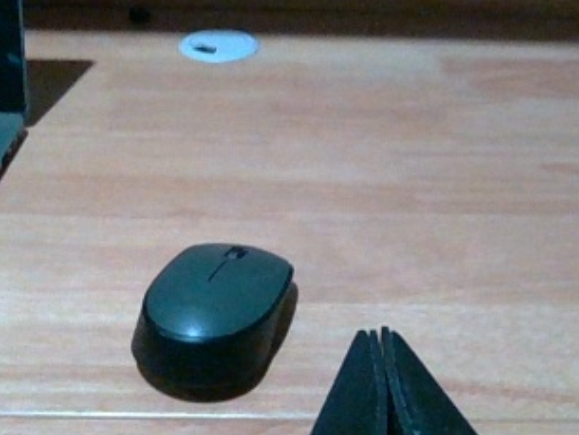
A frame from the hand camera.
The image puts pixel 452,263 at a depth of 38.8cm.
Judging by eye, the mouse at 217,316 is 31.0cm from the camera.
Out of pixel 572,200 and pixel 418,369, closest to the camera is pixel 418,369.
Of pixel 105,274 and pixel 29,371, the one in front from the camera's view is pixel 29,371.
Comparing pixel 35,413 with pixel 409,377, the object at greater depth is pixel 35,413.
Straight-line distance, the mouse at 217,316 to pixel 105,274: 9.1cm.
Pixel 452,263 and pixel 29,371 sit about 20.8cm from each other.
